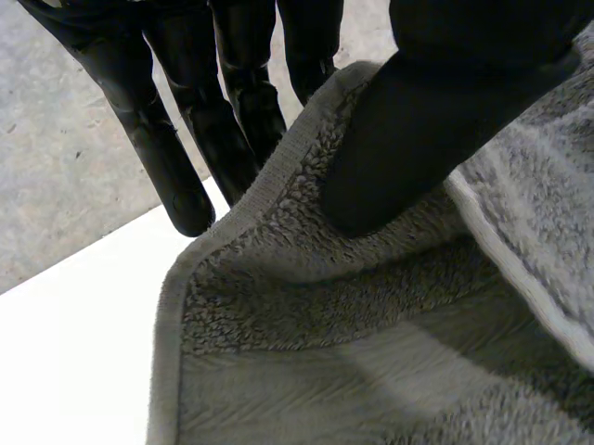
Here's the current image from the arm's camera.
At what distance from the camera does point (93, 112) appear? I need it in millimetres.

432mm.

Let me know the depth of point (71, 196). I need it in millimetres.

436mm.

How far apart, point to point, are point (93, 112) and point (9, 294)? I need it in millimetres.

227mm.

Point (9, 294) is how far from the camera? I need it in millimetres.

401mm.

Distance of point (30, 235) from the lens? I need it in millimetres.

421mm.

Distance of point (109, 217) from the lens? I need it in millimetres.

460mm.

